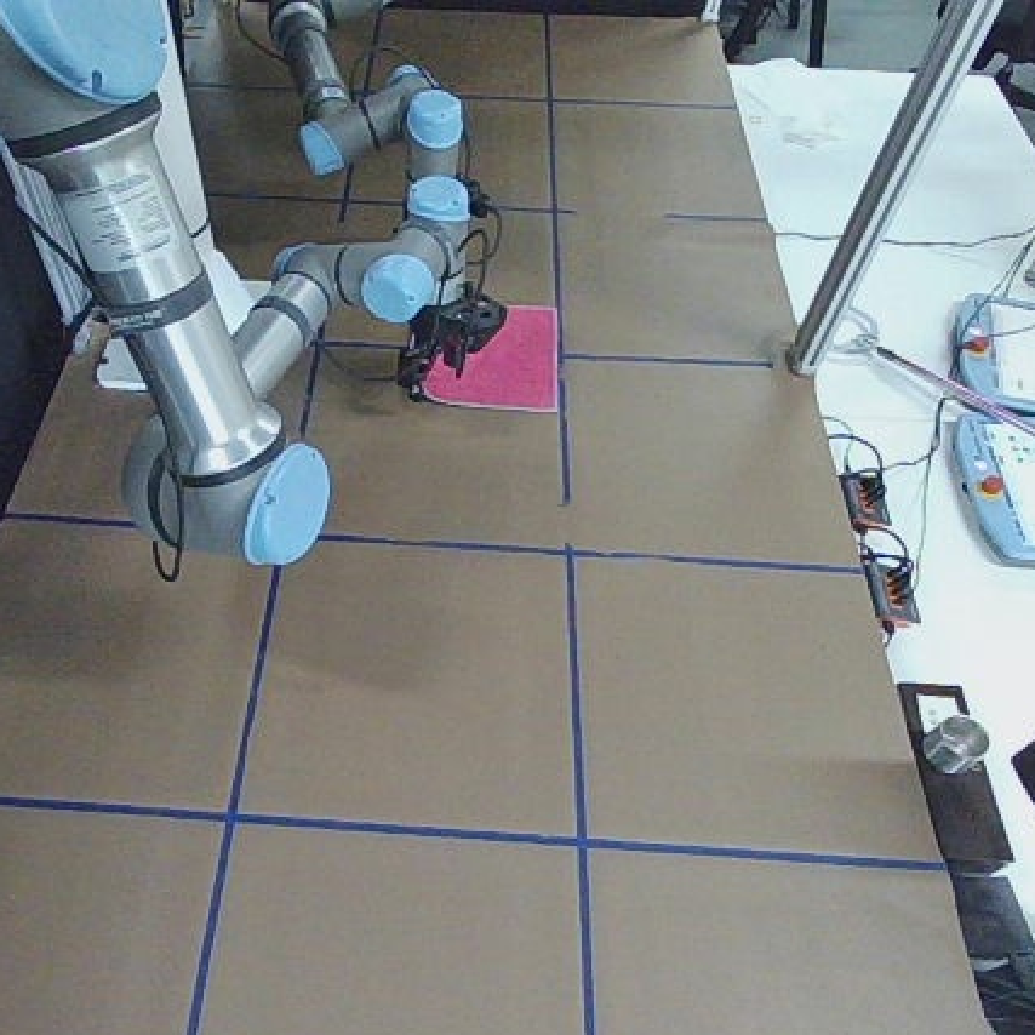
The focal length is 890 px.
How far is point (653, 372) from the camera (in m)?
1.447
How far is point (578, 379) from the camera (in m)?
1.427
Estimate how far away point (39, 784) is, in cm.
104.4
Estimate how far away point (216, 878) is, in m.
0.981
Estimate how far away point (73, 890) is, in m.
0.974
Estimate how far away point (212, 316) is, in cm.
74.1
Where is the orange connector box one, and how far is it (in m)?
(866, 495), 1.373 m
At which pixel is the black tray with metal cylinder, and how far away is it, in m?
(965, 805), 1.066 m
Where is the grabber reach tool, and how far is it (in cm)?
(854, 333), 162.8 cm
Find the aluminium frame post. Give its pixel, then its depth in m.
(849, 265), 1.262 m
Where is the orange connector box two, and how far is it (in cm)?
(888, 575), 129.2 cm
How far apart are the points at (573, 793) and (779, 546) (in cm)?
48.2
